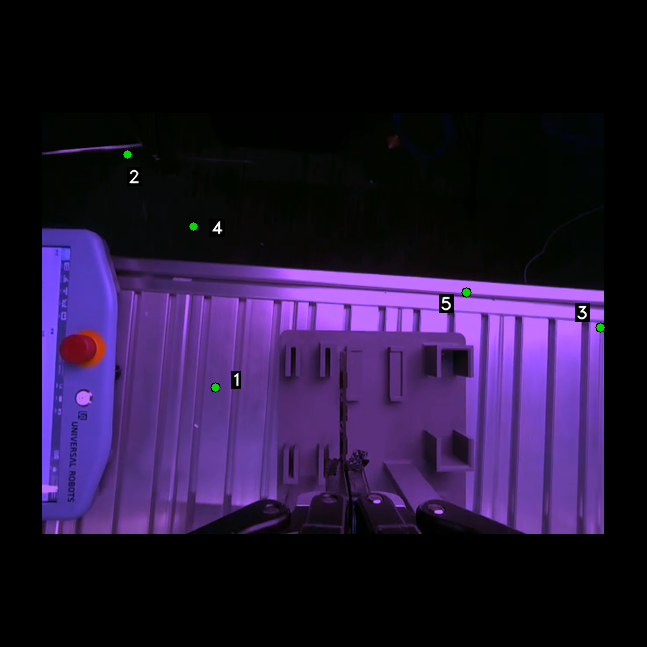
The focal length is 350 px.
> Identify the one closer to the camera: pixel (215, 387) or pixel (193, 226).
Pixel (215, 387) is nearer the lens.
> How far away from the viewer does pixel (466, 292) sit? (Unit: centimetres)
That's 39.7 centimetres.
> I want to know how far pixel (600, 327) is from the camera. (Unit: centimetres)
Depth: 40.0 centimetres.
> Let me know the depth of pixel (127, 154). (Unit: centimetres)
Somewhere near 118.2 centimetres.
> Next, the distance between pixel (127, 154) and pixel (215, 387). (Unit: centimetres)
117.3 centimetres or so.
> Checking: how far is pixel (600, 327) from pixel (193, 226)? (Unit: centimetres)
Best guess: 114.2 centimetres.
